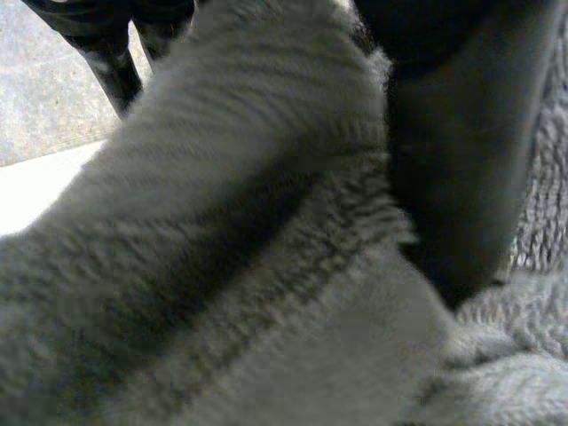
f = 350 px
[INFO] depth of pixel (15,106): 48.3cm.
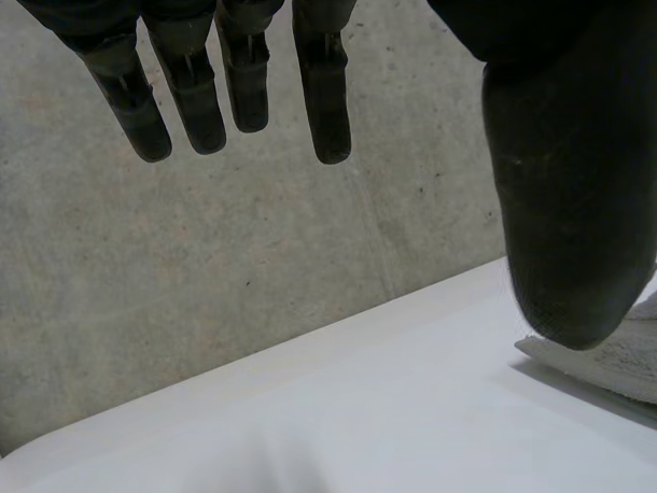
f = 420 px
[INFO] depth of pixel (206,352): 59.5cm.
